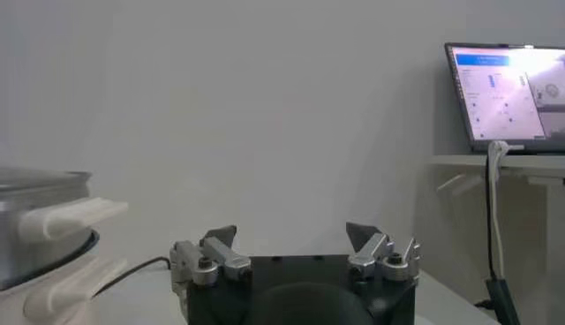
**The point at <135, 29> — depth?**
approx. 57 cm

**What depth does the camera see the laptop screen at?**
approx. 62 cm

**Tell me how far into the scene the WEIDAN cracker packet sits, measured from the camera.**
not found

